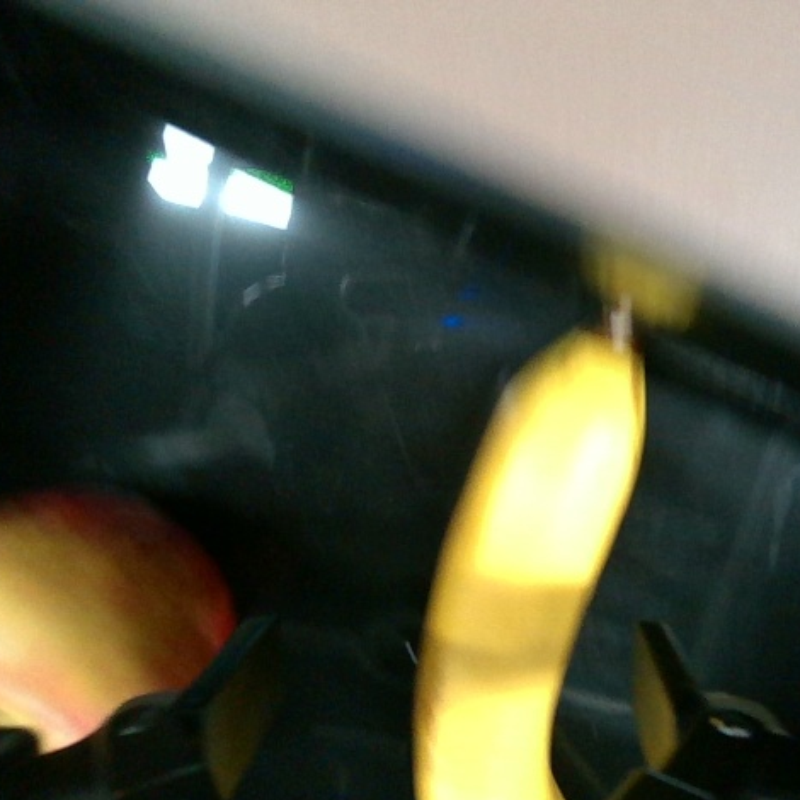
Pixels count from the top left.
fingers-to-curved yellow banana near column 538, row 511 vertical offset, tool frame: up: 43mm
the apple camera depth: 130mm
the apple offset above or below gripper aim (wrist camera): up: 27mm
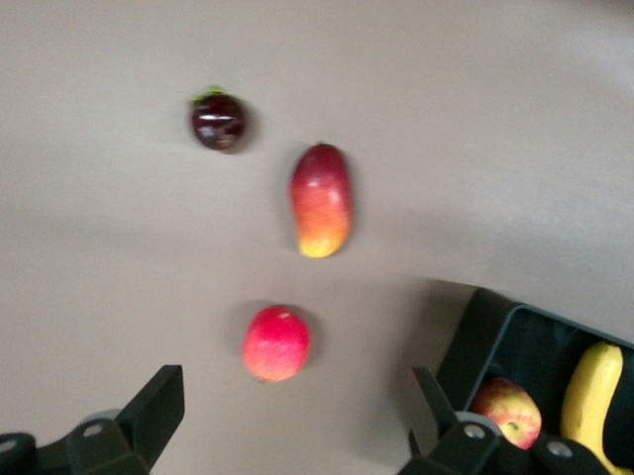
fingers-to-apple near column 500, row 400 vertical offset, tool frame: down: 134mm
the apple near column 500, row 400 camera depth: 418mm
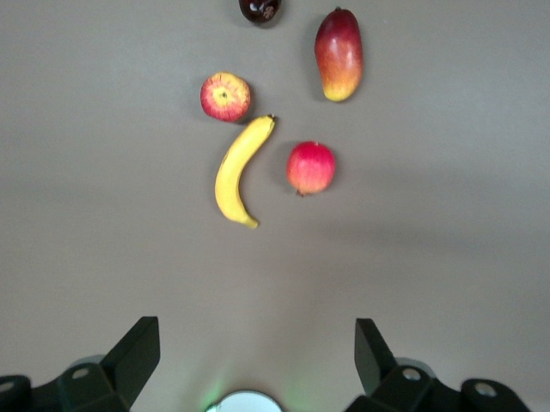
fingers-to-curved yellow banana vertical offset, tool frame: up: 140mm
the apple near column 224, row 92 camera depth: 477mm
